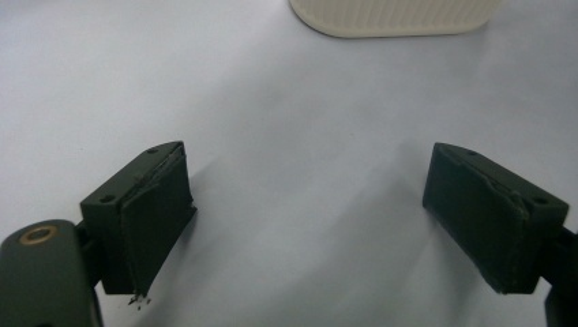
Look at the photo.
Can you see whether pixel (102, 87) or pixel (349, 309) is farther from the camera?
Between pixel (102, 87) and pixel (349, 309), the more distant from the lens is pixel (102, 87).
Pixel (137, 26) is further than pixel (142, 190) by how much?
Measured from the camera, pixel (137, 26) sits behind pixel (142, 190) by 69 mm.
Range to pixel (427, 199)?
In this image, the depth of pixel (427, 199) is roughly 100 mm.
